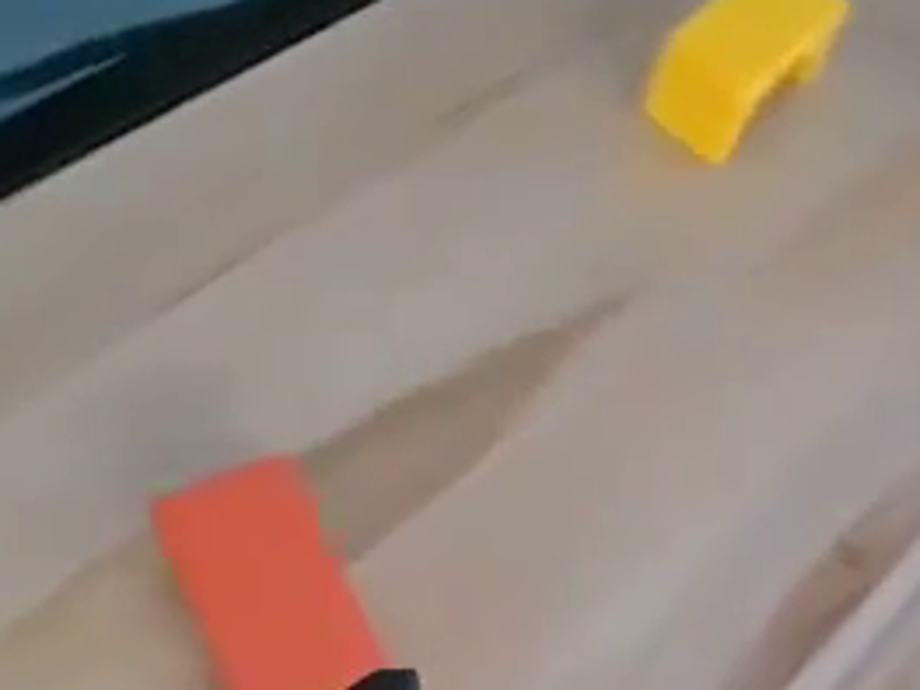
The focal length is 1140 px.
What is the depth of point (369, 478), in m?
0.28
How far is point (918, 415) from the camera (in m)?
0.32
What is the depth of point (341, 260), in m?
0.30
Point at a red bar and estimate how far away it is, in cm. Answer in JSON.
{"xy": [264, 597], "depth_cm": 23.2}
